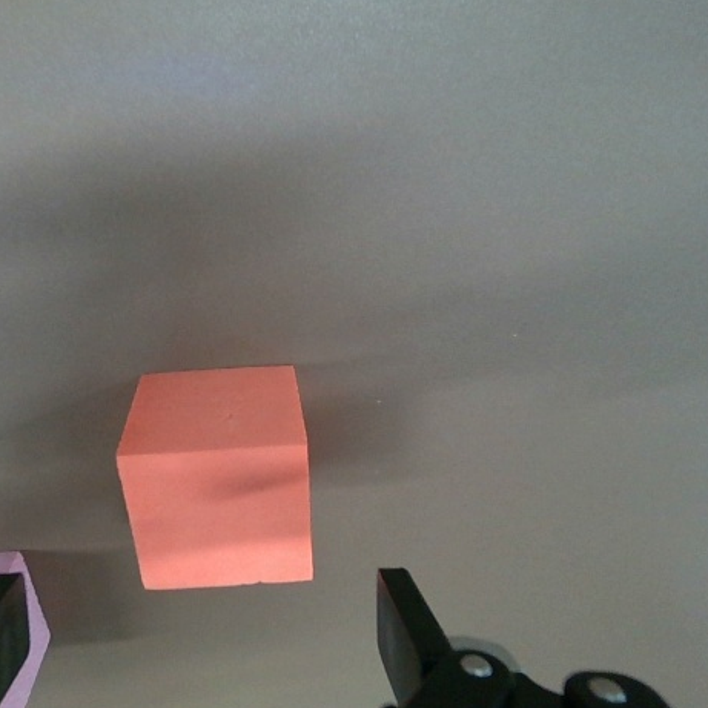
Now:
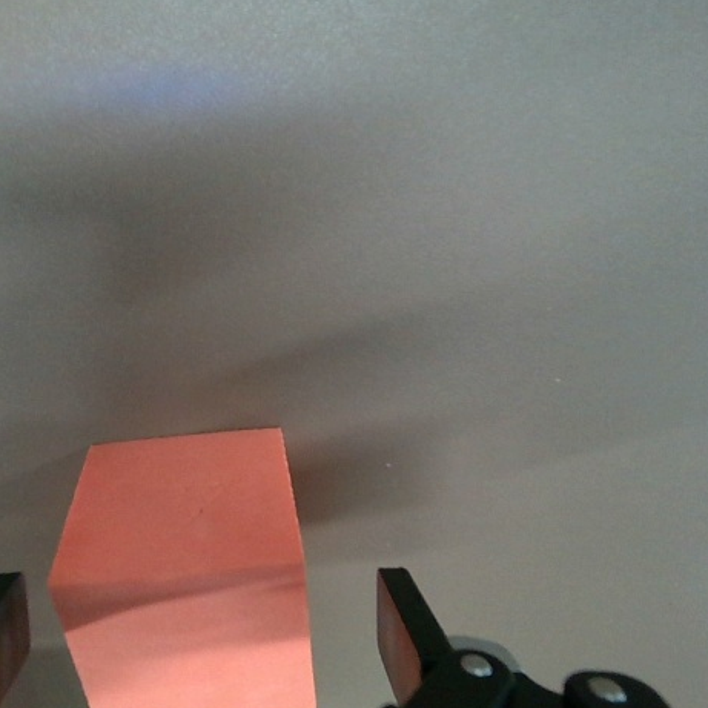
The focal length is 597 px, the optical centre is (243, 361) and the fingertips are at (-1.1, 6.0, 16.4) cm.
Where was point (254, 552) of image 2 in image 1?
[270, 439]
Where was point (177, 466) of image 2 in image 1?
[211, 388]
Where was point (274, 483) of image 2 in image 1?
[286, 399]
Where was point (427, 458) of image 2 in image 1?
[411, 399]
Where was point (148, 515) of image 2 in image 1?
[188, 418]
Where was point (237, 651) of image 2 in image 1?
[253, 523]
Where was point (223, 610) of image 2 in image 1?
[245, 481]
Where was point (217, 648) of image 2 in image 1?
[239, 520]
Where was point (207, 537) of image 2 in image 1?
[234, 430]
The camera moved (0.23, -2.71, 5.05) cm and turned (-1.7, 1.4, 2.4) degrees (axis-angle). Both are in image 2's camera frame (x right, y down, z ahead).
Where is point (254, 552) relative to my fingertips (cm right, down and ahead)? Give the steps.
In image 1: (270, 439)
Lens distortion: small
Corrected for the turn = (270, 439) rotated by (1.7, -1.4, -2.4) degrees = (258, 420)
Disparity in y = 420 - 552 = -132 px
Pixels from centre = 420 - 361 = 59 px
Depth = (focal length * move down - pixels from centre * move ahead) / disparity = (597 * (-2.71) - 59 * 5.05) / (-132) = (-1617.87 - 297.95) / (-132) = -1915.82 / (-132) = 14.5 cm
Right of the camera = (x - centre x) * depth / focal length = (254 - 243) * 14.5 / 597 = 0.3 cm
Down from the camera = (y - centre y) * depth / focal length = (552 - 361) * 14.5 / 597 = 4.6 cm
From the fingertips = (right, down, depth) - fingertips = (0.3, 4.6, 14.5) - (-1.1, 6.0, 16.4) = (1.4, -1.4, -1.9) cm
Between the fingers? maybe
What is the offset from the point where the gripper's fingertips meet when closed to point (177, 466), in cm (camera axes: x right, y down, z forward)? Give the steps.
In image 1: (211, 388)
Lens distortion: small
Corrected for the turn = (211, 388) rotated by (1.7, -1.4, -2.4) degrees = (197, 372)
Disparity in y = 372 - 466 = -94 px
Pixels from centre = 372 - 361 = 11 px
Depth = (focal length * move down - pixels from centre * move ahead) / disparity = (597 * (-2.71) - 11 * 5.05) / (-94) = (-1617.87 - 55.55) / (-94) = -1673.42 / (-94) = 17.8 cm
Right of the camera = (x - centre x) * depth / focal length = (177 - 243) * 17.8 / 597 = -2.0 cm
Down from the camera = (y - centre y) * depth / focal length = (466 - 361) * 17.8 / 597 = 3.1 cm
From the fingertips = (right, down, depth) - fingertips = (-2.0, 3.1, 17.8) - (-1.1, 6.0, 16.4) = (-0.9, -2.9, 1.4) cm
Between the fingers? no
